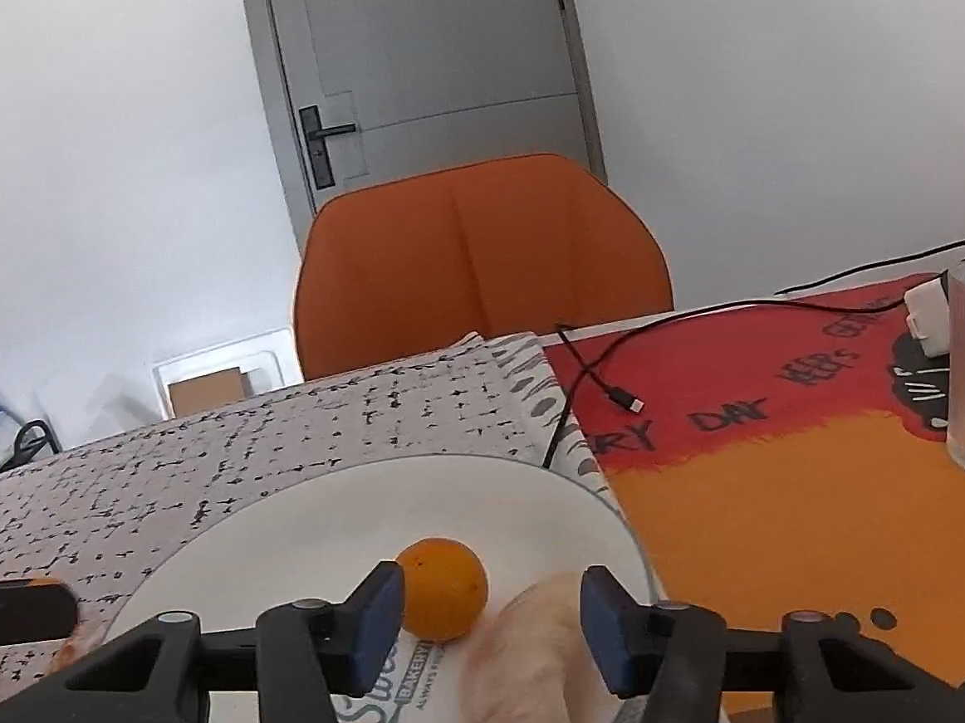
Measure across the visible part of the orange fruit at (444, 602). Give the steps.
Actual size ≈ 3.8 cm
Edge pixels: (438, 538), (449, 641)
Apparent size = √((449 − 438)² + (641 − 538)²) = 104 px
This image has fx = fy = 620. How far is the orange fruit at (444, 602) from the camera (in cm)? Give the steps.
Distance from the camera = focal length × actual size / apparent size = 620 × 3.8 / 104 = 22.7 cm
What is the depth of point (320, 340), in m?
0.699
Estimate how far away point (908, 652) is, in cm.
17.5
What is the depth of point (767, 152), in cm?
86.0
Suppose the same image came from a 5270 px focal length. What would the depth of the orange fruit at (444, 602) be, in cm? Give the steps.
Distance from the camera = focal length × actual size / apparent size = 5270 × 3.8 / 104 = 192.6 cm
